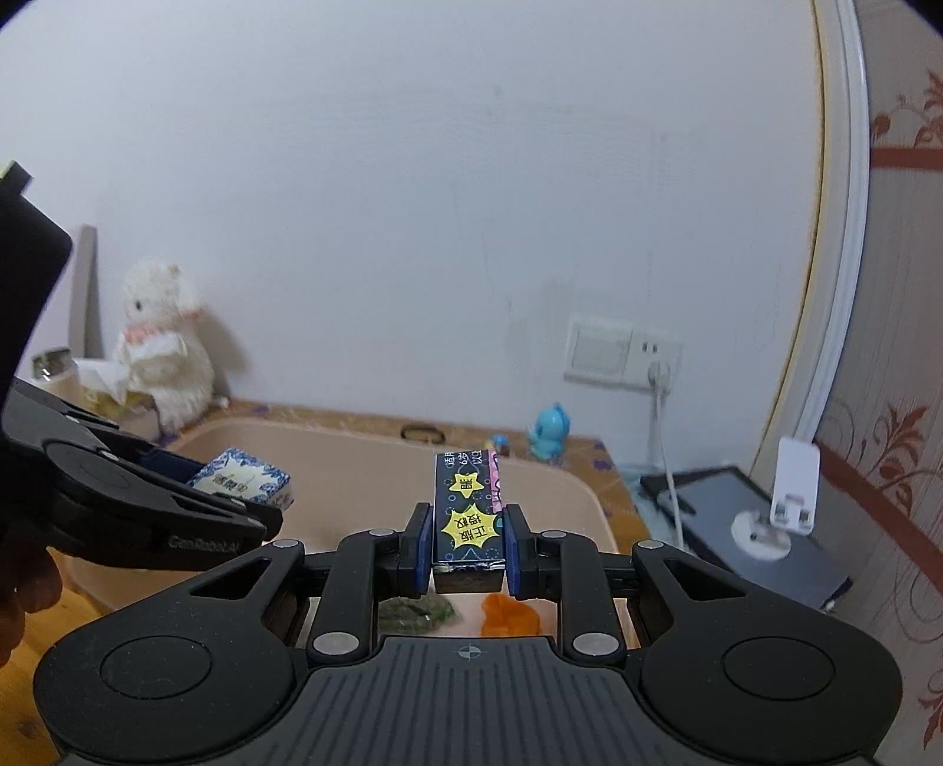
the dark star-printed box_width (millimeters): 19
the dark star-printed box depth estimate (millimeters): 127
